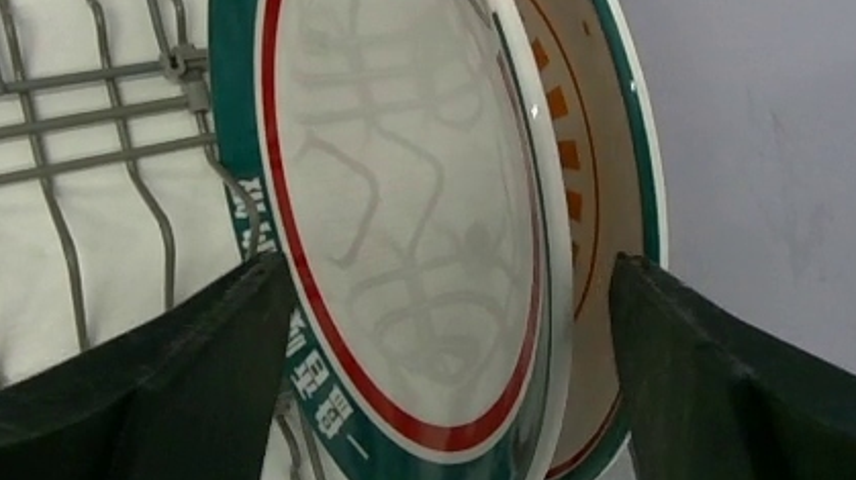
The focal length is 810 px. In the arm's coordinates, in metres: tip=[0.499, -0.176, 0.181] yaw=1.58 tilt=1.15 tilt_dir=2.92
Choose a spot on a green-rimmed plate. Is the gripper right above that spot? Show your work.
Green-rimmed plate: at (597, 94)
Where the gripper would land: (238, 314)
Gap right in the image ≈ 0.027 m
Gap up in the image ≈ 0.035 m
Image right, in the arm's axes = (cos(yaw), sin(yaw)) = (cos(1.58), sin(1.58)) = (-0.009, 1.000)
Image up, in the arm's axes = (-sin(yaw), cos(yaw)) = (-1.000, -0.009)
Move = gap right × image right + gap up × image up = 0.027 × (-0.009, 1.000) + 0.035 × (-1.000, -0.009) = (-0.035, 0.027) m
Target = tip + move = (0.499, -0.176) + (-0.035, 0.027) = (0.464, -0.149) m
Length of the move = √((-0.035)² + 0.027²) = 0.044 m
Lined up (within 0.02 m)? 0.044 ≥ 0.02, so no
